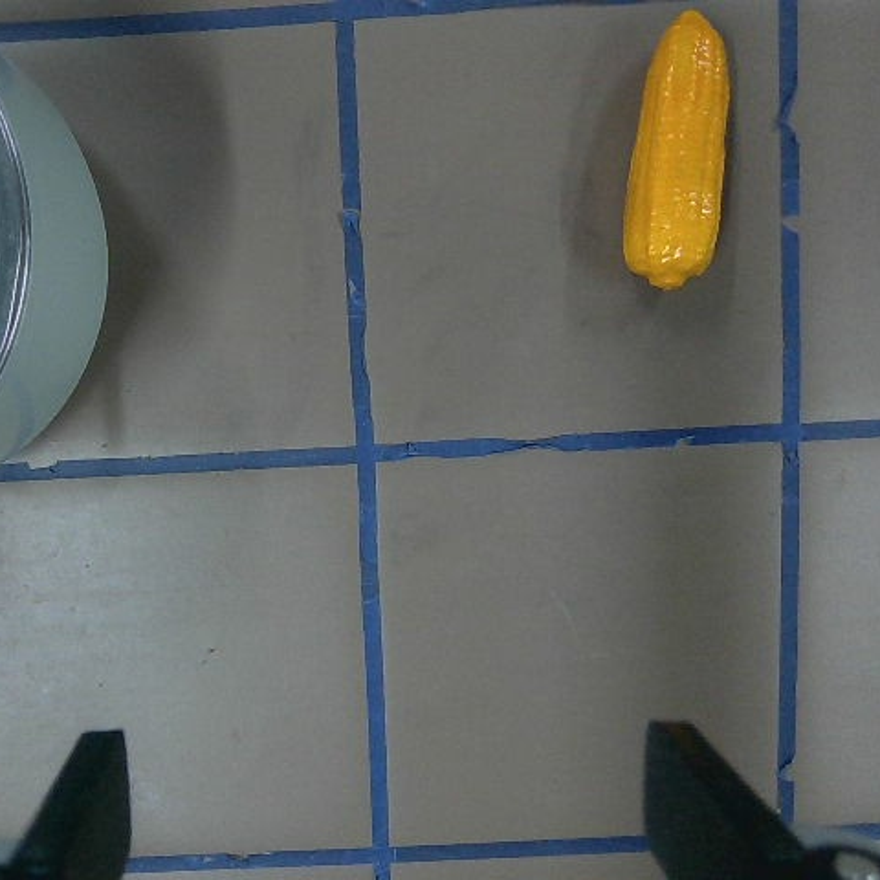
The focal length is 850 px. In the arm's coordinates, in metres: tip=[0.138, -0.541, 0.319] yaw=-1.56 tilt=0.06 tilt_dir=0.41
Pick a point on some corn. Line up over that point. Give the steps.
Corn: at (677, 156)
Where the gripper would land: (354, 520)
Gap right in the image ≈ 0.162 m
Gap up in the image ≈ 0.185 m
Image right, in the arm's axes = (cos(yaw), sin(yaw)) = (cos(-1.56), sin(-1.56)) = (0.011, -1.000)
Image up, in the arm's axes = (-sin(yaw), cos(yaw)) = (1.000, 0.011)
Move = gap right · image right + gap up · image up = 0.162 · (0.011, -1.000) + 0.185 · (1.000, 0.011) = (0.187, -0.160) m
New position = tip + move = (0.138, -0.541) + (0.187, -0.160) = (0.325, -0.701) m
Distance to move = √(0.187² + (-0.160)²) = 0.246 m
Lined up before moving (within 0.02 m)? 0.246 ≥ 0.02, so no
